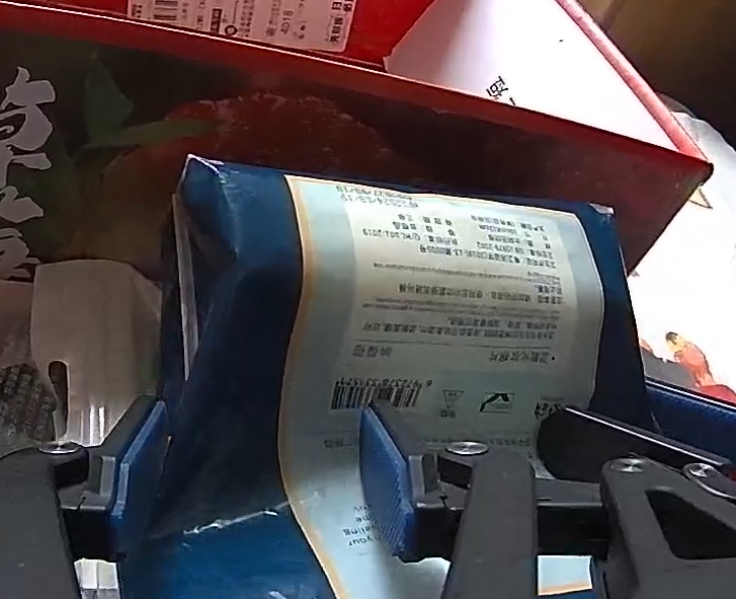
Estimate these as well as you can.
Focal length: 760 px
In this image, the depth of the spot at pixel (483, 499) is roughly 3.6 inches.
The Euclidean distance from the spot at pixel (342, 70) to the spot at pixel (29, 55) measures 3.2 inches.
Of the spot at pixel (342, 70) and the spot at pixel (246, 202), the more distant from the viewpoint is the spot at pixel (342, 70).
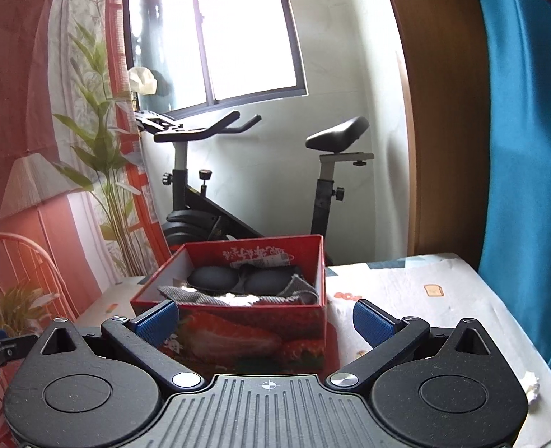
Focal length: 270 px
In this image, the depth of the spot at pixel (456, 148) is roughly 22.1 inches.
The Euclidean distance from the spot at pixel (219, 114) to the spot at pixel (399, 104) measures 33.3 inches.
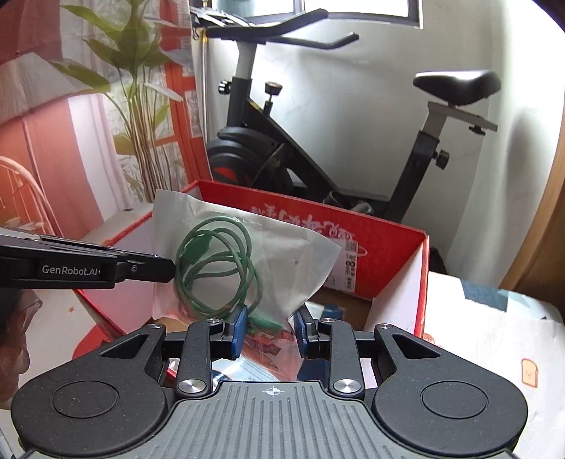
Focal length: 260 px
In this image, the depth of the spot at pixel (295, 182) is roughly 34.9 inches.
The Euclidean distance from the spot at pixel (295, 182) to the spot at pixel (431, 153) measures 18.3 inches.
